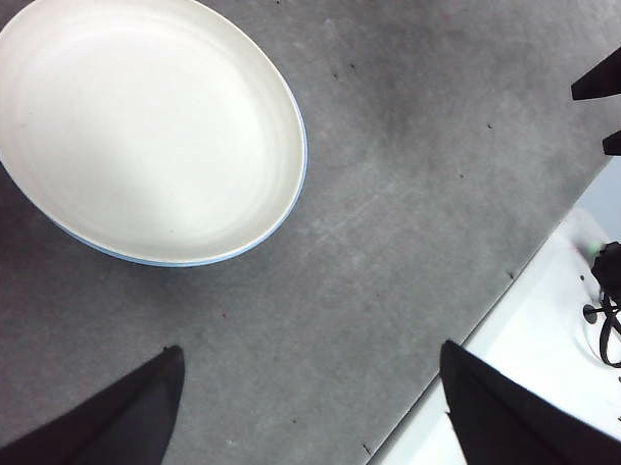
The forward offset of the white plate at (141, 121) from the gripper's fingertips along the gripper's pointing direction is 23 cm.
The horizontal offset in the image from the tool tip to the white plate at (141, 121) is 12 cm to the left.
According to the wrist camera, the white plate at (141, 121) sits relative to the claw's center line at 4 cm up.
